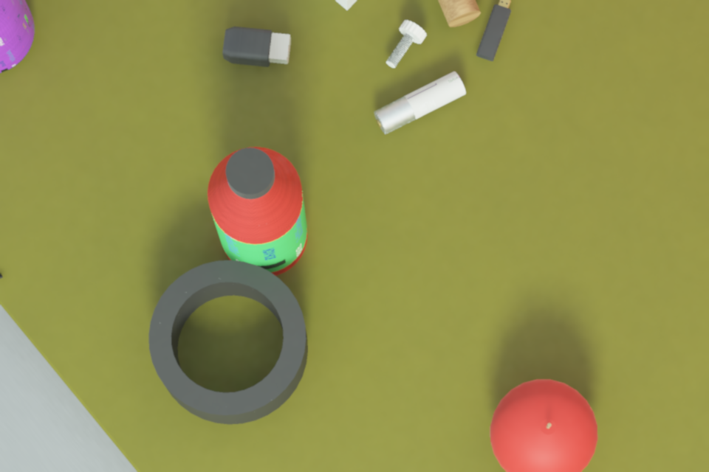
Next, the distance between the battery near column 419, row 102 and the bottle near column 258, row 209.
20 centimeters.
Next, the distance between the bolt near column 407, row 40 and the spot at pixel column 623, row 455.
33 centimeters.
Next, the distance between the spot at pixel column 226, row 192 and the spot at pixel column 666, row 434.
36 centimeters.
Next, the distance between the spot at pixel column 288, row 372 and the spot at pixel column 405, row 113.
21 centimeters.
